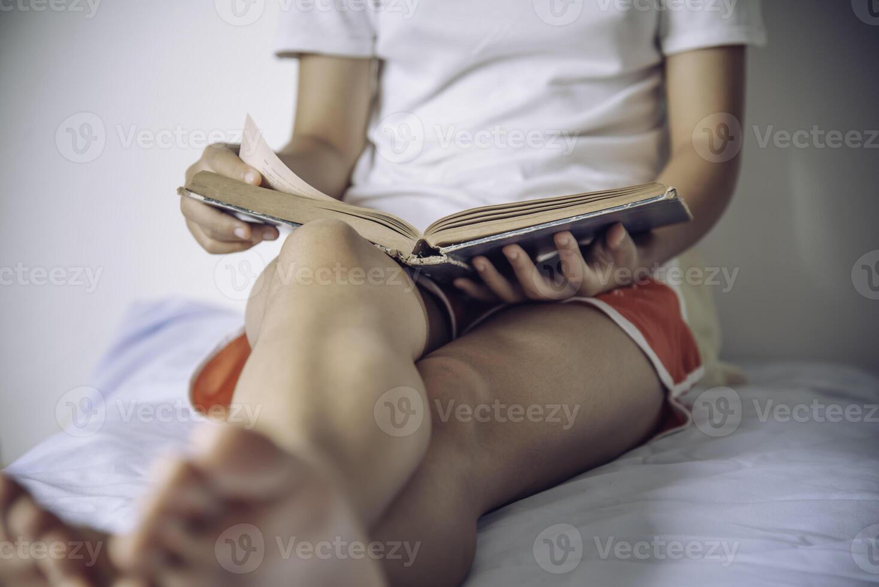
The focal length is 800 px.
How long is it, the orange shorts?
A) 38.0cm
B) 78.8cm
A)
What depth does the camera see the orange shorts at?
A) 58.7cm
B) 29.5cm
A)
